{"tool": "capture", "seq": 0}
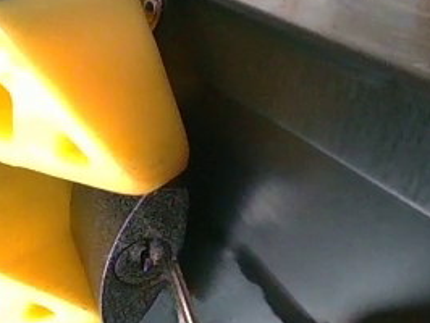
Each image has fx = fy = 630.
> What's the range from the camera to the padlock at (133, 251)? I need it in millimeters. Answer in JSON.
{"result_mm": 108}
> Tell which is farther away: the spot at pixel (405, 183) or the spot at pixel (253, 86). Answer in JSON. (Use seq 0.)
{"result": "spot at pixel (253, 86)"}
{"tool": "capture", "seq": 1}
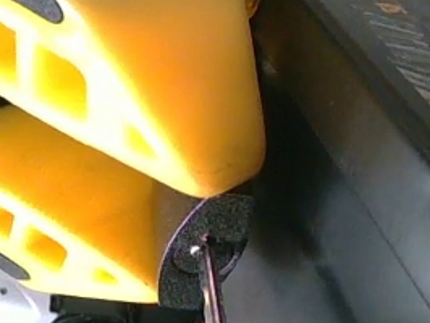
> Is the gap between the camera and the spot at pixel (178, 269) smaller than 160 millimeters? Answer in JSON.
{"result": true}
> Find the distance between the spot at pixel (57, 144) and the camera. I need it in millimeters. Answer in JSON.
{"result_mm": 135}
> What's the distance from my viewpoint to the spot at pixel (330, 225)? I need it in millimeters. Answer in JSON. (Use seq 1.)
{"result_mm": 98}
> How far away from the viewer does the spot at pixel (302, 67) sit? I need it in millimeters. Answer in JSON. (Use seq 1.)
{"result_mm": 101}
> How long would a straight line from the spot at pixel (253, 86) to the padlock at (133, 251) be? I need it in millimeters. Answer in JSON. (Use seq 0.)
{"result_mm": 34}
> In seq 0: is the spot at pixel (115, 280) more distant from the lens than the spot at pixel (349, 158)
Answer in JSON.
{"result": true}
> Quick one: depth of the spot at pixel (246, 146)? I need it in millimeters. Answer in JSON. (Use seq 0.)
{"result_mm": 106}
